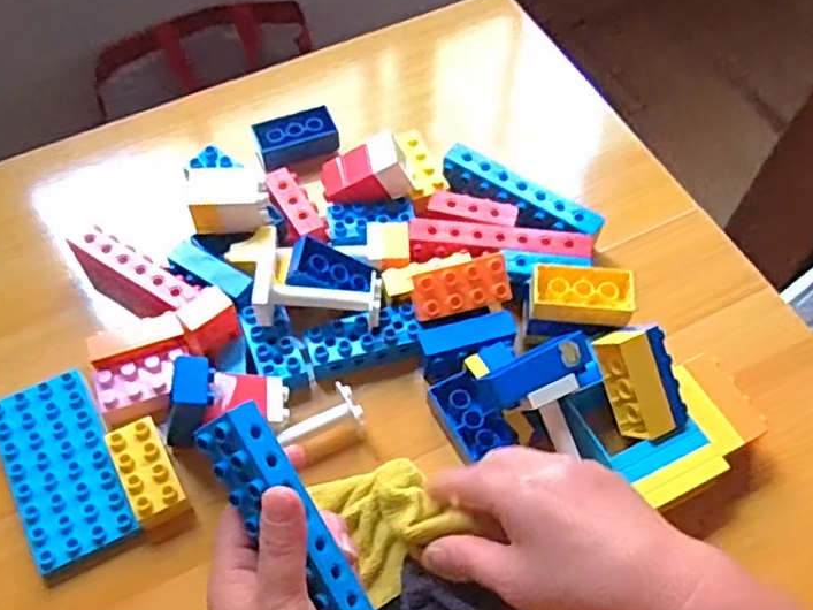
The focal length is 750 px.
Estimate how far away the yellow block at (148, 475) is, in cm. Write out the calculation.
Edge pixels: (127, 425), (169, 528)
Real size ~ 7.0 cm
Size in pixels = sqrt((169 - 127)**2 + (528 - 425)**2) = 111 px
Depth = focal length * real size / size in pixels = 750 * 7.0 / 111 = 47.3 cm
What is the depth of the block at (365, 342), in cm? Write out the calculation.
Edge pixels: (306, 355), (420, 327)
Real size ~ 7.9 cm
Size in pixels = sqrt((420 - 306)**2 + (355 - 327)**2) = 117 px
Depth = focal length * real size / size in pixels = 750 * 7.9 / 117 = 50.6 cm
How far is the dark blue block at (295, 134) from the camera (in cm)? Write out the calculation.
Edge pixels: (257, 151), (337, 129)
Real size ~ 6.6 cm
Size in pixels = sqrt((337 - 257)**2 + (151 - 129)**2) = 83 px
Depth = focal length * real size / size in pixels = 750 * 6.6 / 83 = 59.6 cm
